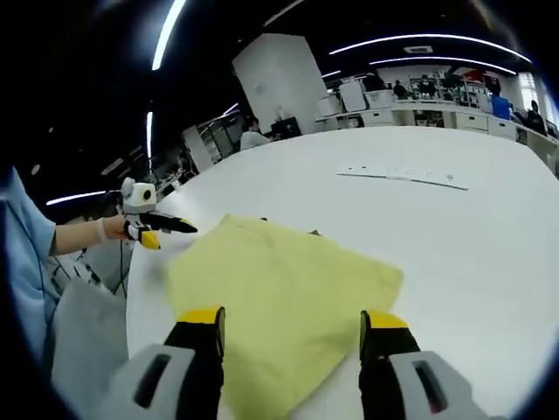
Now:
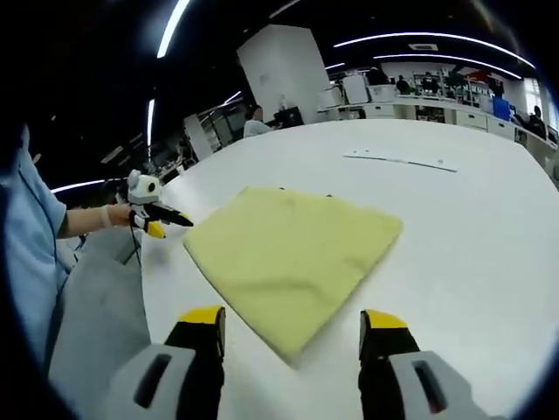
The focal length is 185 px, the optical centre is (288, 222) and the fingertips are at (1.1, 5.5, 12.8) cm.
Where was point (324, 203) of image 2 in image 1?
[309, 243]
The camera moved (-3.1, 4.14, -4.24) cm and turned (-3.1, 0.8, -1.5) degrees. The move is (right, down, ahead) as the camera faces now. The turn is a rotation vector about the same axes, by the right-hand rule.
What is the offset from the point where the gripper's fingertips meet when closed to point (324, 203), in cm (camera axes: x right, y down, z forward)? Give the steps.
Same point in image 1: (309, 243)
Lens distortion: small
Without the rotation = (309, 243) rotated by (3.1, -0.8, 1.5) degrees = (306, 233)
Parallax in y = 233 - 203 = 30 px
Pixels from centre = 233 - 222 = 11 px
Depth = (focal length * move down - pixels from centre * move ahead) / parallax = (185 * 4.14 - 11 * (-4.24)) / 30 = (765.9 - (-46.64)) / 30 = 812.54 / 30 = 27.1 cm
Right of the camera = (x - centre x) * depth / focal length = (324 - 288) * 27.1 / 185 = 5.3 cm
Down from the camera = (y - centre y) * depth / focal length = (203 - 222) * 27.1 / 185 = -2.8 cm
Offset = (right, down, depth) - fingertips = (5.3, -2.8, 27.1) - (1.1, 5.5, 12.8) = (4.2, -8.3, 14.3) cm
Between the fingers? no
